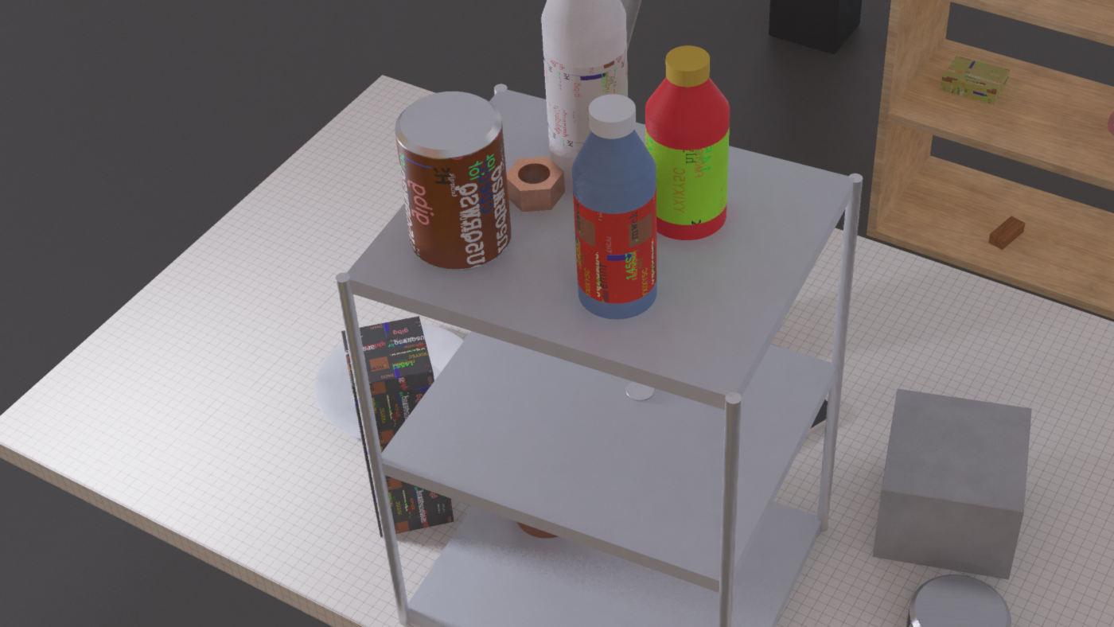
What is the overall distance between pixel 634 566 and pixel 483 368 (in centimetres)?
24.1

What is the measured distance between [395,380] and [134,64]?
2308 mm

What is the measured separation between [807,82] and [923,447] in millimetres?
1988

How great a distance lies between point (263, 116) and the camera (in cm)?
338.9

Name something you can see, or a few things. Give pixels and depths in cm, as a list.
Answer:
- can (454,180): 115.3 cm
- bottle (689,147): 116.9 cm

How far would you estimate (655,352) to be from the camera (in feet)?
3.760

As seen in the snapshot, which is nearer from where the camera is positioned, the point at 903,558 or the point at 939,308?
the point at 903,558

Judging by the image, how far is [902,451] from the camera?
1.491 m

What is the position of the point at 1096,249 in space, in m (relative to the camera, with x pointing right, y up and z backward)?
(0.945, 0.112, -2.966)

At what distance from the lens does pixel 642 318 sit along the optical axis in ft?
3.841

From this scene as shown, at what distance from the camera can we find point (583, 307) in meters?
1.182

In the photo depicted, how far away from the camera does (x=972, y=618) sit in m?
1.431

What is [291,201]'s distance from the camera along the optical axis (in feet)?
6.337

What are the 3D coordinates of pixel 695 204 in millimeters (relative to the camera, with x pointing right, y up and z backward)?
(98, 77, -1205)

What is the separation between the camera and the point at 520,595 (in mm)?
1496

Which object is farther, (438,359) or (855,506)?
(438,359)

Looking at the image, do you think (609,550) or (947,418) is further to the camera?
(947,418)

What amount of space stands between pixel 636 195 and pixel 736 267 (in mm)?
136
